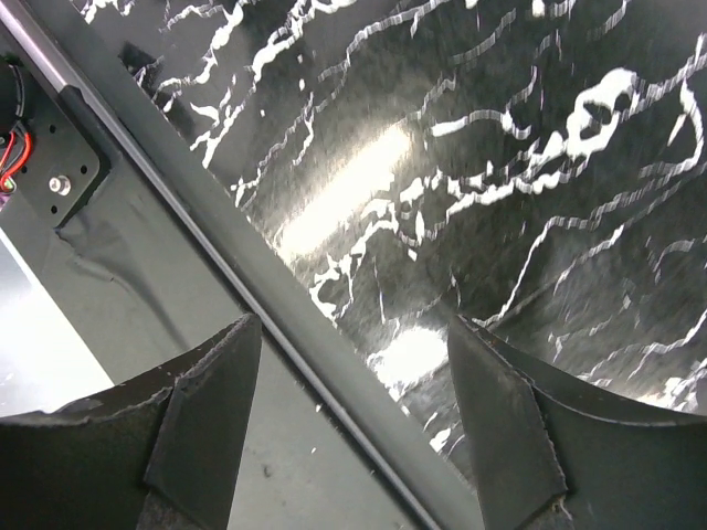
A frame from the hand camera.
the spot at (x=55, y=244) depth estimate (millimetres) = 318
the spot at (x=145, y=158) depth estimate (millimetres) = 298
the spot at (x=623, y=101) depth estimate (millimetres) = 210
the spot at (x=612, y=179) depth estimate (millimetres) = 214
